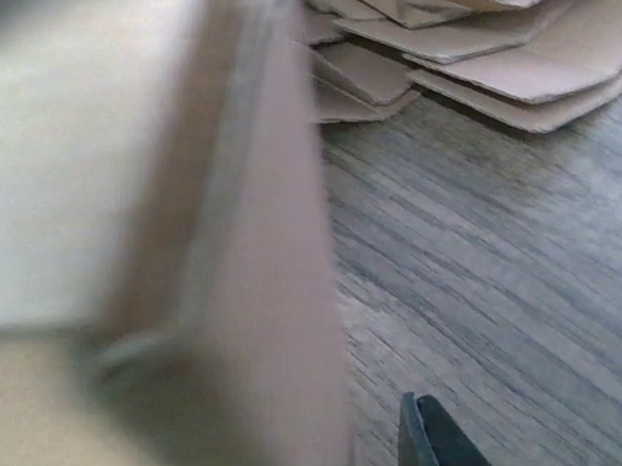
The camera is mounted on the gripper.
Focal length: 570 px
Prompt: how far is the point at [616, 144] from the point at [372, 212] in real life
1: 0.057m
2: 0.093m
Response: 2: 0.093m

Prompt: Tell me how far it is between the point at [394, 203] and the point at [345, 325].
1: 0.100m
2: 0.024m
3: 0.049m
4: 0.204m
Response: 3: 0.049m

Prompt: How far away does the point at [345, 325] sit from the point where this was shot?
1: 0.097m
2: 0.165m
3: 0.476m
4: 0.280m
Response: 2: 0.165m

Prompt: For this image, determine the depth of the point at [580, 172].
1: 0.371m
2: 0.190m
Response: 2: 0.190m

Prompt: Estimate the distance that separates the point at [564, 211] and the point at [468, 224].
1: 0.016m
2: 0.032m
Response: 2: 0.032m

